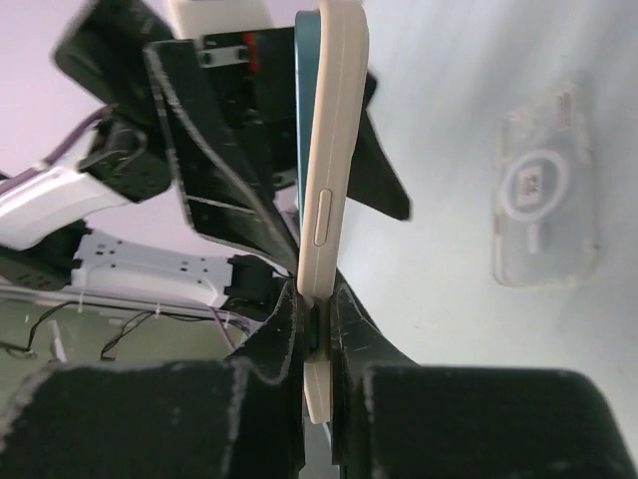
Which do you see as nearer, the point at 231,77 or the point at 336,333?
the point at 336,333

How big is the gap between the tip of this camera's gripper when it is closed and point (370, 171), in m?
0.100

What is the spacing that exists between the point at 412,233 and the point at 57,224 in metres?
0.374

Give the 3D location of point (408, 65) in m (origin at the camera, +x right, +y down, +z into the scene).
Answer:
(0.114, -0.237, 0.520)

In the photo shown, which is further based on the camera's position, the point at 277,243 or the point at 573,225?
the point at 573,225

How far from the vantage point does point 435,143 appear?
0.433m

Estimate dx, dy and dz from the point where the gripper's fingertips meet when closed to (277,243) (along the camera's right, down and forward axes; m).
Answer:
(-0.020, -0.016, 0.036)

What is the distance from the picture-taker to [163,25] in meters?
0.248

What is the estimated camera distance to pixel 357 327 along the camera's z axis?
9.6 cm

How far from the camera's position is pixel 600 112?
267 mm

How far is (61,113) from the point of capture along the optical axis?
0.689 metres

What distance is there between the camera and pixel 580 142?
0.274m

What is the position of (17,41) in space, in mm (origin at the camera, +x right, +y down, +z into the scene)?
(-496, -325, 627)

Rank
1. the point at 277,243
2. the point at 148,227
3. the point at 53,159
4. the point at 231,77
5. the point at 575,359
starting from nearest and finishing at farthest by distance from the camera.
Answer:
the point at 277,243 < the point at 231,77 < the point at 575,359 < the point at 53,159 < the point at 148,227

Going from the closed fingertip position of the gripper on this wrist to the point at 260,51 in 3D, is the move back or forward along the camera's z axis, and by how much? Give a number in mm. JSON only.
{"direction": "forward", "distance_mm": 66}

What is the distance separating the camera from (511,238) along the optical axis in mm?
309

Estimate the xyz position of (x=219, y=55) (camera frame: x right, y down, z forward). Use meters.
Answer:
(-0.056, -0.101, 0.210)

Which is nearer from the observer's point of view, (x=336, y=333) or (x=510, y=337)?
(x=336, y=333)

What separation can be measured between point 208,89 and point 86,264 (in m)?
0.388

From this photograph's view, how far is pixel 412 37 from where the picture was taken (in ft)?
1.733

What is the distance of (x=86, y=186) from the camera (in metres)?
0.339

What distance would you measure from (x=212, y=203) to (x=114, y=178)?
164 mm

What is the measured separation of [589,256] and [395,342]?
0.729 feet

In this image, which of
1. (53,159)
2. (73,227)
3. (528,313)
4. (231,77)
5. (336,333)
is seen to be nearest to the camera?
(336,333)

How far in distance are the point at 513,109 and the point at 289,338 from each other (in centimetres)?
33.3

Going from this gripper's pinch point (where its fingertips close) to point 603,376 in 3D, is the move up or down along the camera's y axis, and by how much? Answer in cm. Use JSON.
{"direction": "down", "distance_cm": 6.4}

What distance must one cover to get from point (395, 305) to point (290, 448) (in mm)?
391
